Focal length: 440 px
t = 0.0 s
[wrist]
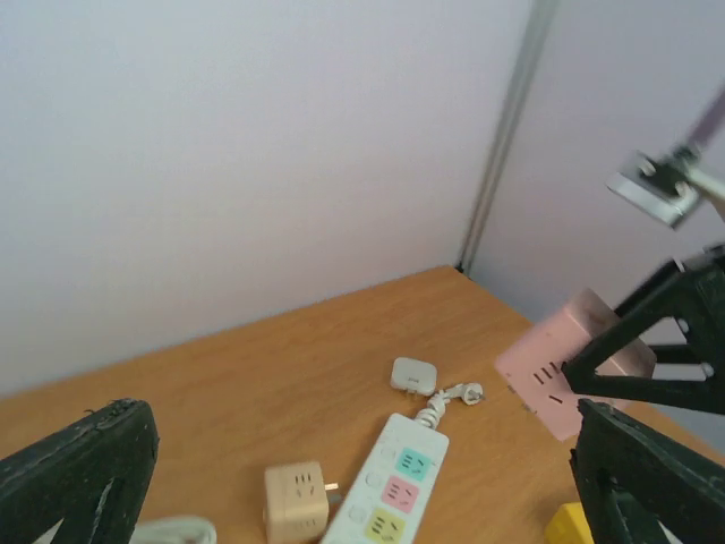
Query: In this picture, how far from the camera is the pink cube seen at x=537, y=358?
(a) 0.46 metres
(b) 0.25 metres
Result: (b) 0.25 metres
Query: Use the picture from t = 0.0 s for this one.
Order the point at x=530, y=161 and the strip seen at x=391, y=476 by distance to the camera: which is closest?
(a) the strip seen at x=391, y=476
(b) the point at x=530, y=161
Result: (a) the strip seen at x=391, y=476
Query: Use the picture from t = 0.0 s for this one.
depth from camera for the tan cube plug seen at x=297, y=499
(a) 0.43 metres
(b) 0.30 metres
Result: (a) 0.43 metres
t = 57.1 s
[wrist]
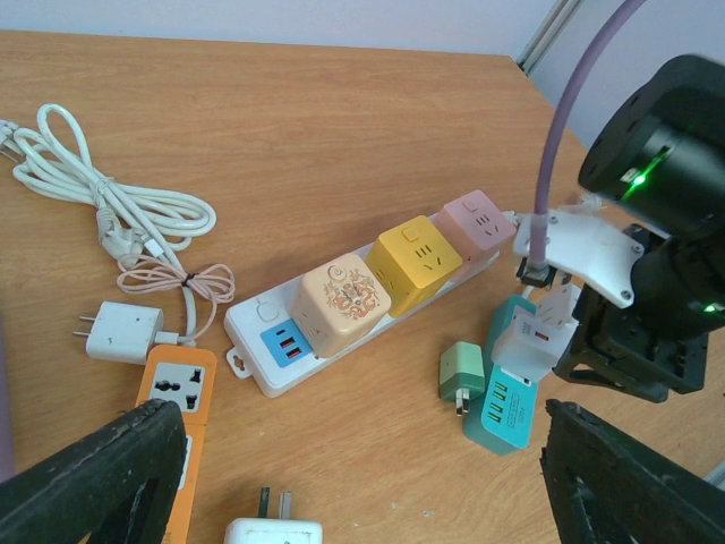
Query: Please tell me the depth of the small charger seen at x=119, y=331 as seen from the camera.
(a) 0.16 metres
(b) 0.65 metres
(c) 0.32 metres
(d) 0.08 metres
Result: (c) 0.32 metres
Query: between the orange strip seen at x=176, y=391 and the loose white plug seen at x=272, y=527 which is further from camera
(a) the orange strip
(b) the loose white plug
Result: (a) the orange strip
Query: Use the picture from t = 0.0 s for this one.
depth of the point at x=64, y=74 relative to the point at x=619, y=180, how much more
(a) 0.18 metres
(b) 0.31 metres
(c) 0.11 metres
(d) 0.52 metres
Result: (a) 0.18 metres
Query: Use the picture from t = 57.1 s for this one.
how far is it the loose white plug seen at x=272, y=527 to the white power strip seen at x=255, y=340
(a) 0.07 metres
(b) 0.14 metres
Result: (b) 0.14 metres
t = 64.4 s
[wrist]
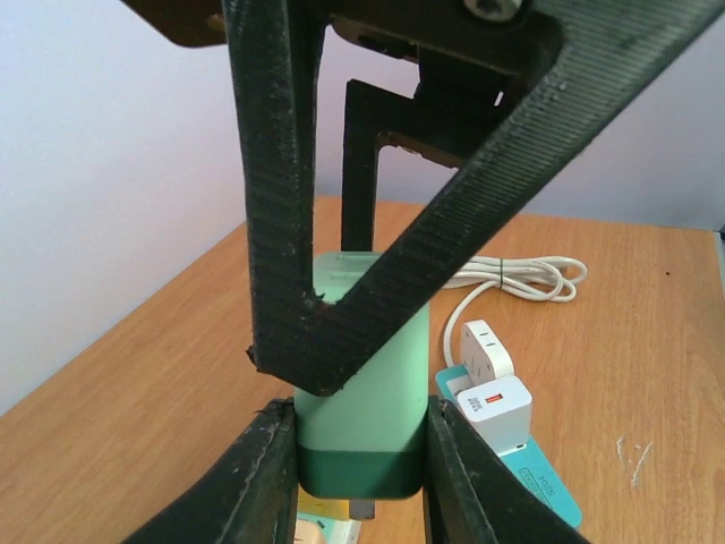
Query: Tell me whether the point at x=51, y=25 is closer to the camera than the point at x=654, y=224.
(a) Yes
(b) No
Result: (a) Yes
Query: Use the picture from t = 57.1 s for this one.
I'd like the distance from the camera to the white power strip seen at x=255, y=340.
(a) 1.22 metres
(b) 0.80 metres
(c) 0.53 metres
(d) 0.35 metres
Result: (d) 0.35 metres
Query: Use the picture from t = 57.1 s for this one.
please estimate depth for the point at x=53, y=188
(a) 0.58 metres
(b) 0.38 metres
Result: (b) 0.38 metres
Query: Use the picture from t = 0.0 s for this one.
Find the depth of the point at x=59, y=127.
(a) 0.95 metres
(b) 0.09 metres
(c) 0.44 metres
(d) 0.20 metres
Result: (c) 0.44 metres
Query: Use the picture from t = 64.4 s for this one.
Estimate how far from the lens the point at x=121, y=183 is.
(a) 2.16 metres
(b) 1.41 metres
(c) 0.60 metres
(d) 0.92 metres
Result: (c) 0.60 metres
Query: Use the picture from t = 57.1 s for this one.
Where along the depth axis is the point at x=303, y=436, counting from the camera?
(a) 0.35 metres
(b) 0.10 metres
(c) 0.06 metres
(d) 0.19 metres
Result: (a) 0.35 metres
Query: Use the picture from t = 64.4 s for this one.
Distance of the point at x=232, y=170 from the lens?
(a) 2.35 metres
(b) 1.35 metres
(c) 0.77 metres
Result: (c) 0.77 metres
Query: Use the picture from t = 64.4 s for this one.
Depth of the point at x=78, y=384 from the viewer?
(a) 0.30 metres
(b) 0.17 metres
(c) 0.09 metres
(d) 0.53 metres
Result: (d) 0.53 metres
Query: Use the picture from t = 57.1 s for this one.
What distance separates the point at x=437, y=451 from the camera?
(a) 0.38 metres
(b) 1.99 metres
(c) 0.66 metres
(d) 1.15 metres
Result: (a) 0.38 metres
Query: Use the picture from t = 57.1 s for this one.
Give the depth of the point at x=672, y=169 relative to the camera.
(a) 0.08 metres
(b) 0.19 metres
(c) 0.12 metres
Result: (b) 0.19 metres
